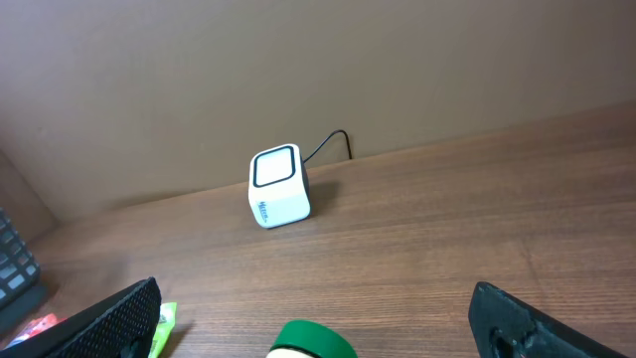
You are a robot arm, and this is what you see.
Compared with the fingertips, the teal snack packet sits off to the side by 17.4 centimeters to the left.
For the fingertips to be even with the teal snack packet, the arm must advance 20.9 centimeters.
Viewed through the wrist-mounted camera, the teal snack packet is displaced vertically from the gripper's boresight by 22.6 centimeters down.
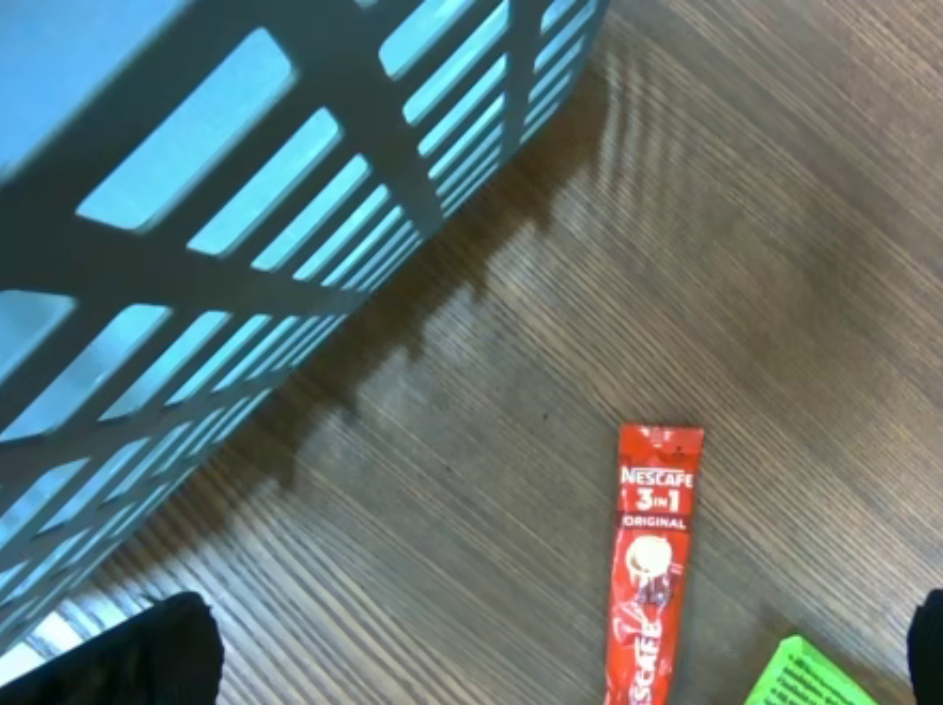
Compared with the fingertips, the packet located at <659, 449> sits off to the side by 3.7 centimeters to the right.
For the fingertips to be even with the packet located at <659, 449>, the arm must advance 17.4 centimeters.
